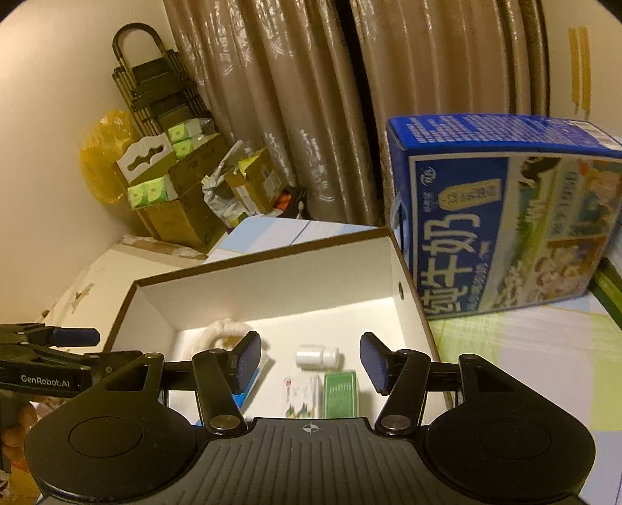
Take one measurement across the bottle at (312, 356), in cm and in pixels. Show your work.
Real span ≈ 4.9 cm
Opposite edges: (295, 356), (339, 358)
Apparent span = √((339 - 295)² + (358 - 356)²) = 44 px
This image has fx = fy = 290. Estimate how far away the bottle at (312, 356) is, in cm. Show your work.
Depth = focal length × real span / apparent span = 290 × 4.9 / 44 = 32.3 cm
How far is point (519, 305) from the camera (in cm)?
30.3
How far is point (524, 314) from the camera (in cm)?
30.0
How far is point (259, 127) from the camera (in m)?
1.499
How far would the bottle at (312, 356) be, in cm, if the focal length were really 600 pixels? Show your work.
Depth = focal length × real span / apparent span = 600 × 4.9 / 44 = 66.8 cm
